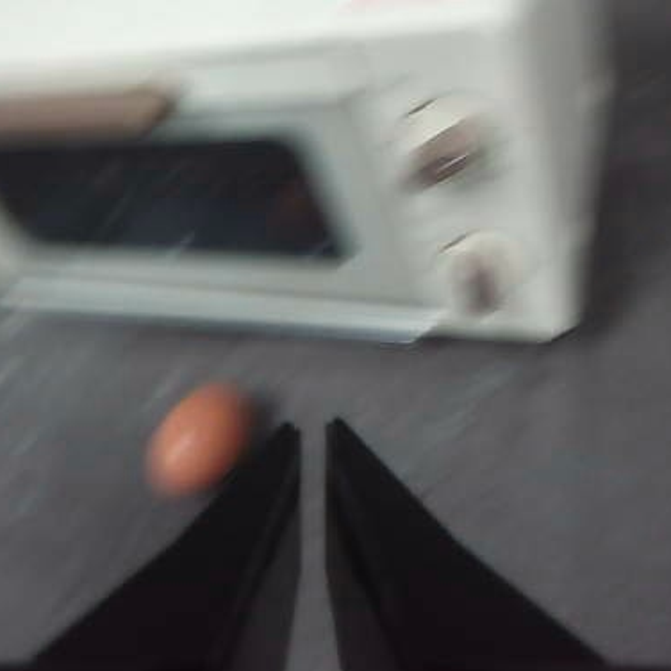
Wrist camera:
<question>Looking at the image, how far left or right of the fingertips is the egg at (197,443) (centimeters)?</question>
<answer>Looks like 5.5 cm to the left.</answer>
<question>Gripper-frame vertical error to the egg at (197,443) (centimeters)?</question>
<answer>You'd move 15.7 cm down.</answer>
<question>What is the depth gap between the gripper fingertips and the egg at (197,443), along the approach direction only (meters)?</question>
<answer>Roughly 0.229 m ahead of the tips.</answer>
